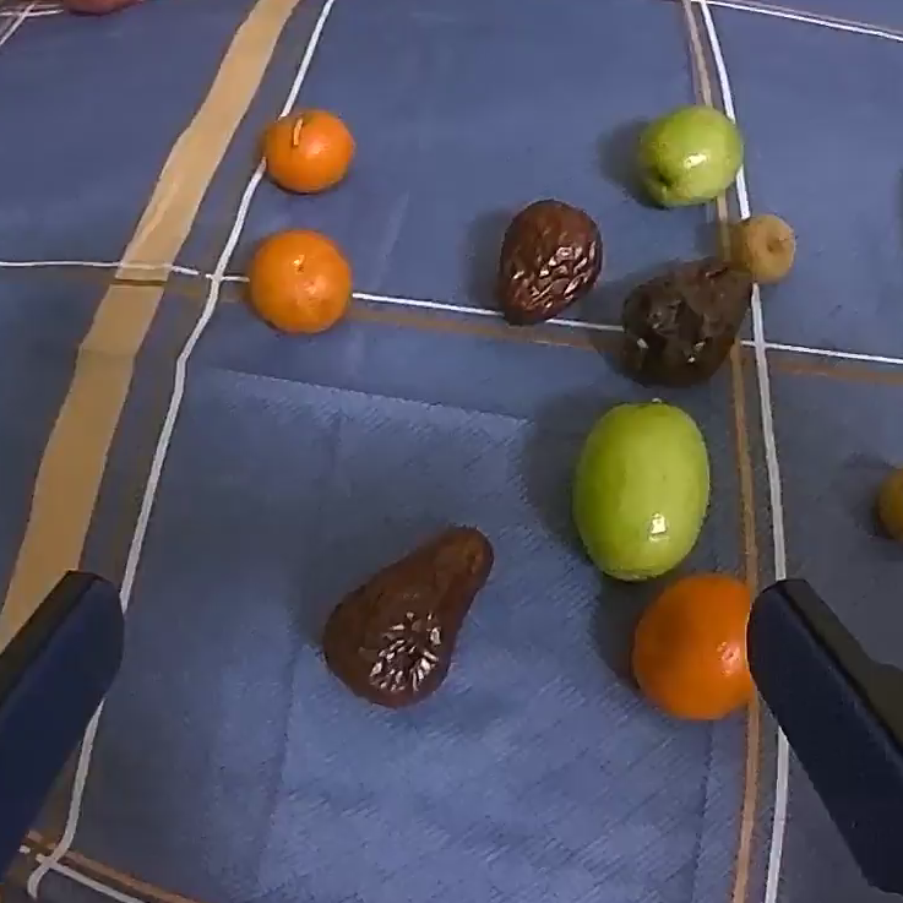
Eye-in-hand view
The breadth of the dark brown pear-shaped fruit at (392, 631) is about 2.9cm.
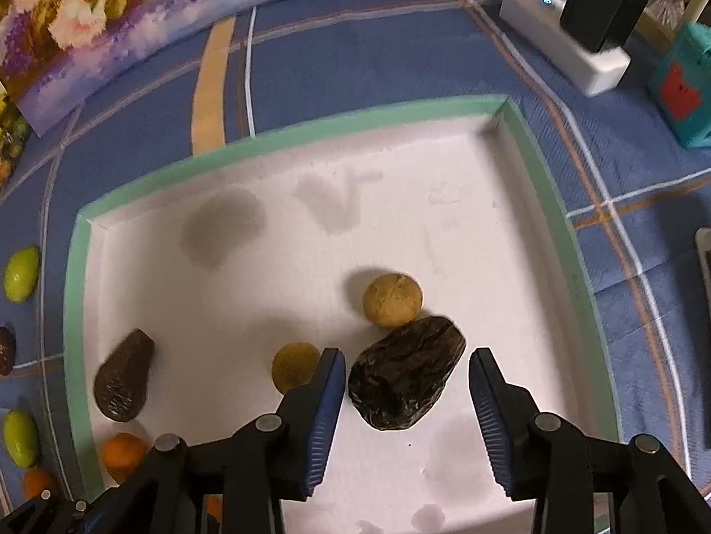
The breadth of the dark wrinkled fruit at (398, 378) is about 3.4cm.
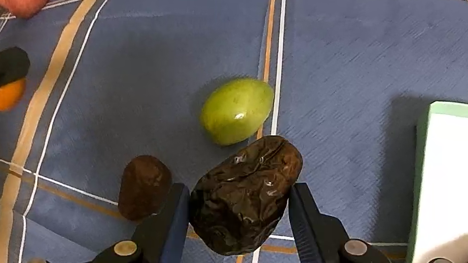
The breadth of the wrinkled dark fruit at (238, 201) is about 3.1cm.
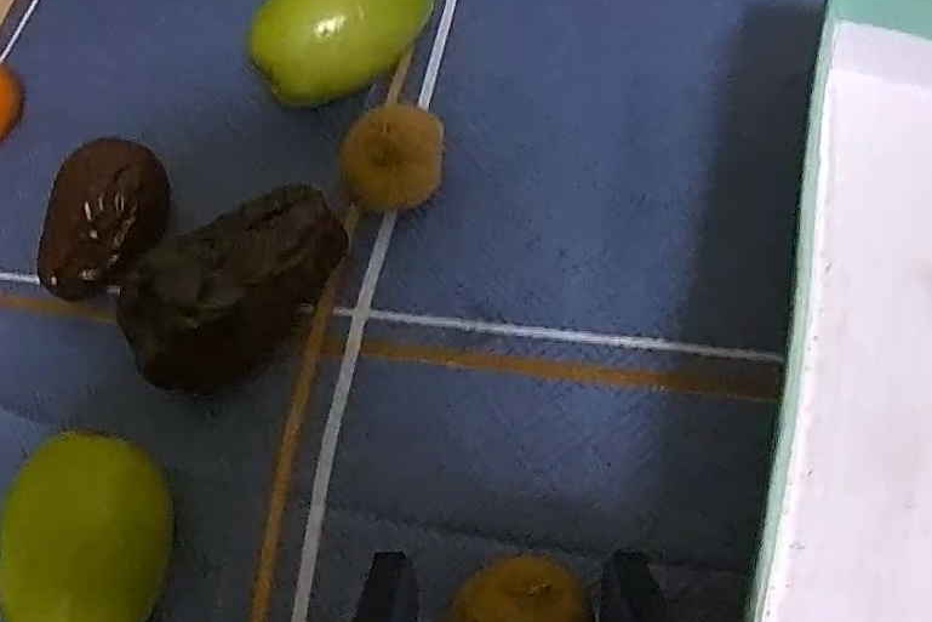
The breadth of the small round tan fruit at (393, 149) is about 2.3cm.
